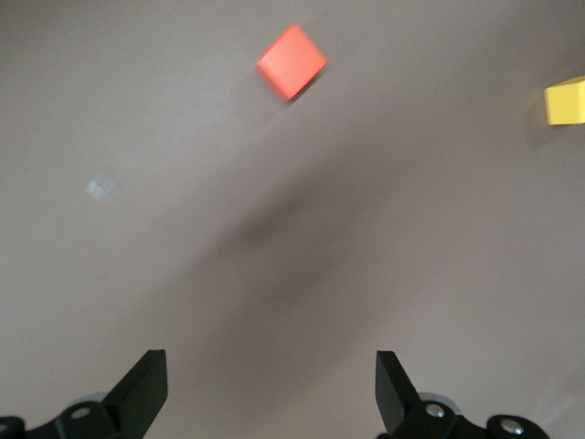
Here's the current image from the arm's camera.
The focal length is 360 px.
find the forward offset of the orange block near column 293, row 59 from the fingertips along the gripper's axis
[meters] 0.207 m forward.
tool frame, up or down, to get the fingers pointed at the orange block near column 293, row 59 Up.
